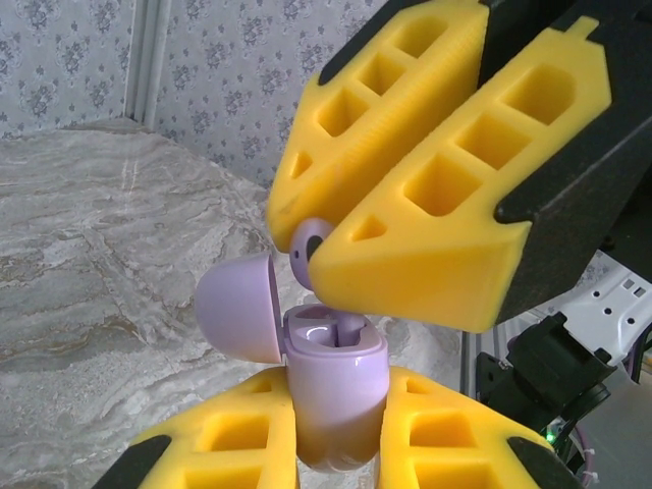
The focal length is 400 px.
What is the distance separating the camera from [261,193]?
70.6 centimetres

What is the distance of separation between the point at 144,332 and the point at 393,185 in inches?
15.03

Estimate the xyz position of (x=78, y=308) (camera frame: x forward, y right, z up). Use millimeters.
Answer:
(382, -243, -61)

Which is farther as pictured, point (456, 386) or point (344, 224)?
point (456, 386)

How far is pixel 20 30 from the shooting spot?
1.774 ft

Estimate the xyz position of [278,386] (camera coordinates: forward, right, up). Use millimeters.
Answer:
(78, -10, -28)

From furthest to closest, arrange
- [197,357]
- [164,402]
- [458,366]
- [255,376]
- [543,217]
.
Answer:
[458,366], [197,357], [164,402], [255,376], [543,217]

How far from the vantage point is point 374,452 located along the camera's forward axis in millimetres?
76

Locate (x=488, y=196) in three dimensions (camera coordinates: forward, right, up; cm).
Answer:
(6.4, 2.5, 0.8)

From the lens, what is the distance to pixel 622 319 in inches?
14.05

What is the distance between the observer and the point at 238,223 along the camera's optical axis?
1.975 ft

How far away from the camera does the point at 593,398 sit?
36.8 cm

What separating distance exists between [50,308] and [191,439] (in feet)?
1.289

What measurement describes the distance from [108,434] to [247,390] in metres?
0.297

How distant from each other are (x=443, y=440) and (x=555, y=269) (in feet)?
0.128

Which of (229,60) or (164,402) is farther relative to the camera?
(229,60)

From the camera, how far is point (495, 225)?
0.201ft

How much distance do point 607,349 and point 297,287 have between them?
0.344 meters

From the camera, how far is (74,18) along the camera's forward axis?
603 mm

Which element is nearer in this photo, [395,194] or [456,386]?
[395,194]

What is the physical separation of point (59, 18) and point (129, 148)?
199 mm

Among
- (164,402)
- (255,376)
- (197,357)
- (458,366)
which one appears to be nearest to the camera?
(255,376)

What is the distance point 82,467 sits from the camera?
11.02 inches
